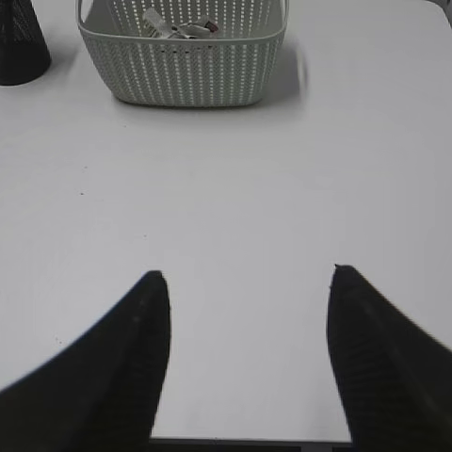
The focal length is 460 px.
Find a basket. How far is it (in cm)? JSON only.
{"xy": [189, 61], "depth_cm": 44.4}
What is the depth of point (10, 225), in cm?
40.3
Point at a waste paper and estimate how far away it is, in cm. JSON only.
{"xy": [192, 30], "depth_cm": 54.7}
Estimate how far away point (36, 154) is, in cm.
45.7
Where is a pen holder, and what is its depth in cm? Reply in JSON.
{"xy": [0, 39], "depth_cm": 48.1}
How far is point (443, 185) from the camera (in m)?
0.441
